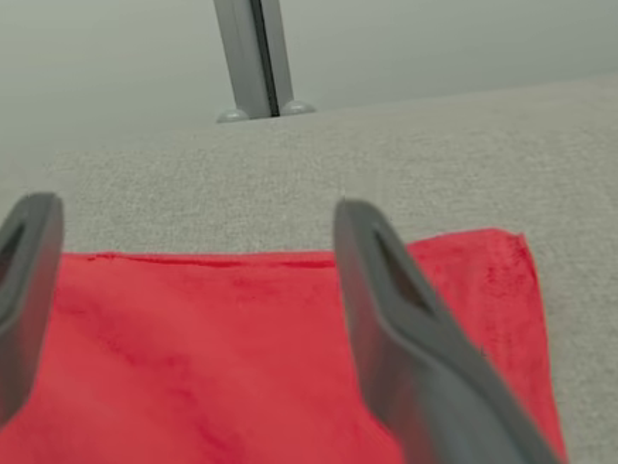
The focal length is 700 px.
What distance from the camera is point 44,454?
0.735 ft

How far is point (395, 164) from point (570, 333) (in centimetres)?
13.6

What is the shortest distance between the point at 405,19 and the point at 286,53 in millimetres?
121

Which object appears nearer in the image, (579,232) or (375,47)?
(579,232)

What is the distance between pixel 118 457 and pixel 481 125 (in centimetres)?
26.4

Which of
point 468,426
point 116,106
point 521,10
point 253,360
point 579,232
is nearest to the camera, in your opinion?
point 468,426

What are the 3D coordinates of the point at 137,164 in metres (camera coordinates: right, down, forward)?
(-0.103, -0.041, 0.403)

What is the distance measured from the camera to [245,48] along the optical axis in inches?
27.62

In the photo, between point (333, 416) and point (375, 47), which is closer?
point (333, 416)

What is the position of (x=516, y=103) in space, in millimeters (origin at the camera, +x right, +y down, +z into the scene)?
(117, -75, 412)

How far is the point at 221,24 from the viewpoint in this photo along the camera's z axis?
0.684m

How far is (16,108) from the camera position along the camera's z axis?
0.742 m

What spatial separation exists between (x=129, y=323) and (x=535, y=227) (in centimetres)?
17.1

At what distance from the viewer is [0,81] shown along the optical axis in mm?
724

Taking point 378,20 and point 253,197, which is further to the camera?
point 378,20

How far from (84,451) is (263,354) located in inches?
2.78

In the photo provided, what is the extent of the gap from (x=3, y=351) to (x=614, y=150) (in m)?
0.330

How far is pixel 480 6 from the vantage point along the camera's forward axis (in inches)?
26.36

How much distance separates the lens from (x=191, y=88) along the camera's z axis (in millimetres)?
724

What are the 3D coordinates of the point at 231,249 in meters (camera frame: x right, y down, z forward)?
(-0.036, 0.008, 0.310)

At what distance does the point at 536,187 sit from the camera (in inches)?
12.96

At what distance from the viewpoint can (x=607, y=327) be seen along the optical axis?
9.97 inches

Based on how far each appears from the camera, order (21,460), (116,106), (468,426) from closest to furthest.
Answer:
(468,426)
(21,460)
(116,106)
